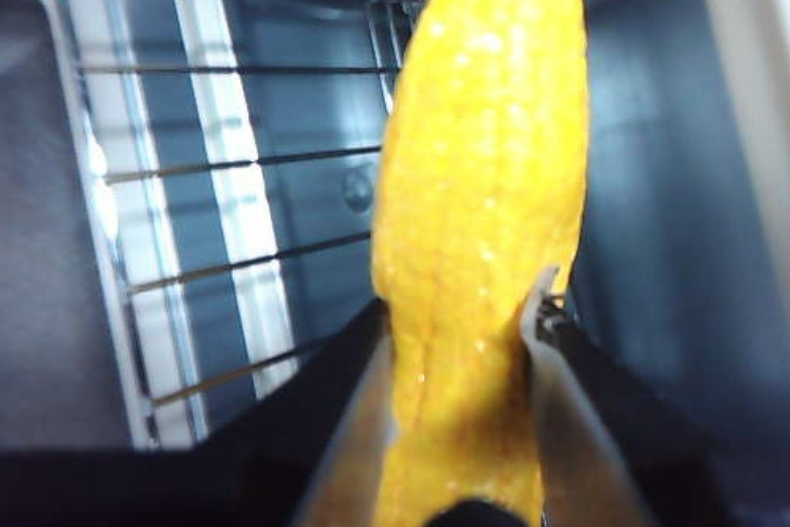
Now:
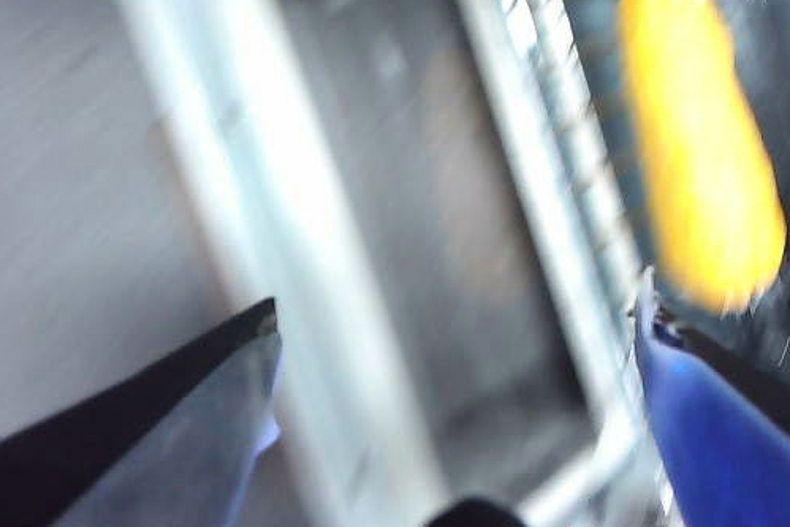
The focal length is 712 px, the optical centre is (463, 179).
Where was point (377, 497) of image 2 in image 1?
out of view
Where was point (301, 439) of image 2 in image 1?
out of view
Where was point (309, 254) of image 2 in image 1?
out of view
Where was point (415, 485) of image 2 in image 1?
out of view
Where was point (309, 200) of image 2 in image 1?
out of view
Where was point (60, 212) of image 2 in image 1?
out of view
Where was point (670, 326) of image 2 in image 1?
on the gripper
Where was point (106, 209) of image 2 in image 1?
out of view
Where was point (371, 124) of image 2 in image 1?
out of view
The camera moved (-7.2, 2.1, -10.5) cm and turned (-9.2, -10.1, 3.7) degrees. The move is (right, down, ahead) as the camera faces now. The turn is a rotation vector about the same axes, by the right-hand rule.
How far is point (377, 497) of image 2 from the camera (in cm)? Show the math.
Match in image 1: out of view, so can't triangulate
Estimated depth ≈ 27.5 cm
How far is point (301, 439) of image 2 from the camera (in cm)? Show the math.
Match in image 1: out of view, so can't triangulate
Estimated depth ≈ 25.8 cm
